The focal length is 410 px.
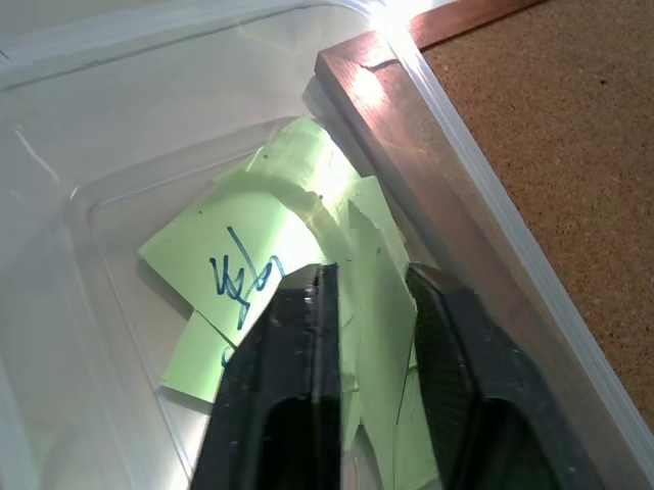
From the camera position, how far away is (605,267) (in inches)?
7.06

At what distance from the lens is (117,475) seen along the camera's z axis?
122 millimetres

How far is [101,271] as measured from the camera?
0.447 ft

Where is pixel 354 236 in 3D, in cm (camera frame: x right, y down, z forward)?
(0.8, -0.3, 12.3)

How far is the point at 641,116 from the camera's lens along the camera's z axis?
209 mm

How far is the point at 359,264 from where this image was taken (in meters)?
0.108

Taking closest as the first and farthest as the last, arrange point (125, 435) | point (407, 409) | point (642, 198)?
point (407, 409)
point (125, 435)
point (642, 198)

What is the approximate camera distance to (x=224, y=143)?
0.533ft

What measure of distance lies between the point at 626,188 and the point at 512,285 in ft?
0.281

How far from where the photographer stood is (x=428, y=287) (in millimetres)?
83

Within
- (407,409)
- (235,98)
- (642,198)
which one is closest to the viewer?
(407,409)

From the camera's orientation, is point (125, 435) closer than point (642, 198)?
Yes

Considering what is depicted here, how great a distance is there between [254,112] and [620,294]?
0.179 meters

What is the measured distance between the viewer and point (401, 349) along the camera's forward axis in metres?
0.091

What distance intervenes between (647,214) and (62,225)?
25.2 cm

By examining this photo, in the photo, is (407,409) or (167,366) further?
(167,366)

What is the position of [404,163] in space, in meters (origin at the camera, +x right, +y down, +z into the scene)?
(0.034, -0.036, 0.173)

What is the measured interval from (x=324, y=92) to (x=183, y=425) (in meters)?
0.146

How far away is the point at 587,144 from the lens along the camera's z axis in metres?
0.198

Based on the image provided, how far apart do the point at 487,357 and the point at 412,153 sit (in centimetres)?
12.8

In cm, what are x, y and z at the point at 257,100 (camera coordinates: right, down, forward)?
(-2.9, -6.3, 17.2)

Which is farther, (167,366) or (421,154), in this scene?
(421,154)

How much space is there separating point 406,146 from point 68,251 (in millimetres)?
137
